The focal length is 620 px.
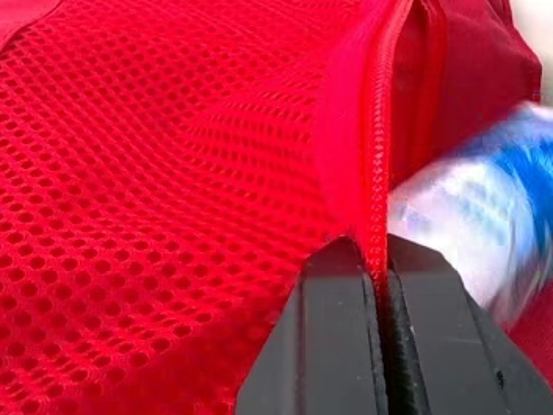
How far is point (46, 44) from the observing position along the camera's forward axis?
16.3cm

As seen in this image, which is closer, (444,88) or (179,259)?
(179,259)

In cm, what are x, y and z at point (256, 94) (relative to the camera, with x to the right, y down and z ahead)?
(-0.5, -2.8, 15.4)

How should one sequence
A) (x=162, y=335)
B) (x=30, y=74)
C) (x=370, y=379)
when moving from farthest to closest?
(x=30, y=74) > (x=162, y=335) > (x=370, y=379)

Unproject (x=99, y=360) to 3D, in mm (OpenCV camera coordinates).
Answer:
(-30, 26, 108)

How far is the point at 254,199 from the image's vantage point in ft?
0.432

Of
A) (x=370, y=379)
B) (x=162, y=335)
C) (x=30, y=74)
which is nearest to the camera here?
(x=370, y=379)

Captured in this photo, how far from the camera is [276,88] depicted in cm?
15.3

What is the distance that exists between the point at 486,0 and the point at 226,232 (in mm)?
137

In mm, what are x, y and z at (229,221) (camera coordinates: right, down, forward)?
(-10, 3, 131)

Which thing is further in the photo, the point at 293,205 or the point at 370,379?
the point at 293,205

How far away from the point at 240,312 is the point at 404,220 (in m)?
0.035

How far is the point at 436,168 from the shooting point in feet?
0.430

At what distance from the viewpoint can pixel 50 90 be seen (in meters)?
0.156

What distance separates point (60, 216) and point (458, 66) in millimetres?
115

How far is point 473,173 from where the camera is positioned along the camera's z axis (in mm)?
126

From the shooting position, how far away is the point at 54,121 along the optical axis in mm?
149

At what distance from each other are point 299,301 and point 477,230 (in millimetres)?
58

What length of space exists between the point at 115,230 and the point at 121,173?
0.062ft

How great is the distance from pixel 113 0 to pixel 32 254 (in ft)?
0.295

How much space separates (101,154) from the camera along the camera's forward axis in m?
0.146

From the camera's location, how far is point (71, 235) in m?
0.128

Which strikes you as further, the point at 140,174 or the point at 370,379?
the point at 140,174
